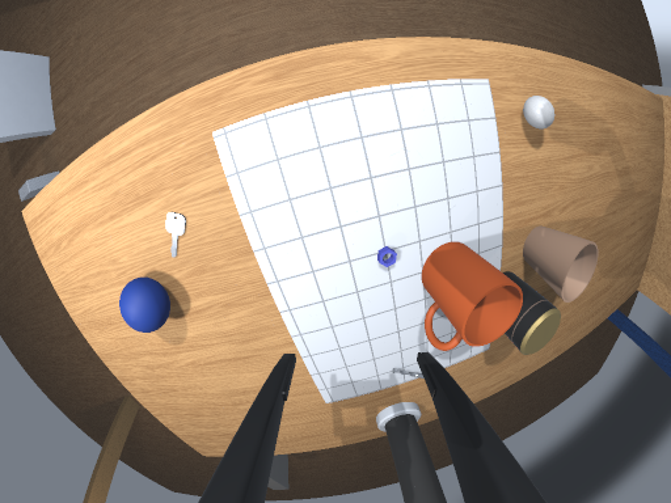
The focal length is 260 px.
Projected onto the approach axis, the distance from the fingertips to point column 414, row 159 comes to 0.159 metres.
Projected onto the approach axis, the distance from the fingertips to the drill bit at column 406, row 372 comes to 0.213 metres.
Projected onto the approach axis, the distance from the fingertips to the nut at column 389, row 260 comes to 0.172 metres.
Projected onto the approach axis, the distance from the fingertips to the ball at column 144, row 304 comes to 0.090 metres.
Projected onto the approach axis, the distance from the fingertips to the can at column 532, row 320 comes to 0.106 metres.
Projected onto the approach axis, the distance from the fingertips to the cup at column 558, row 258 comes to 0.128 metres.
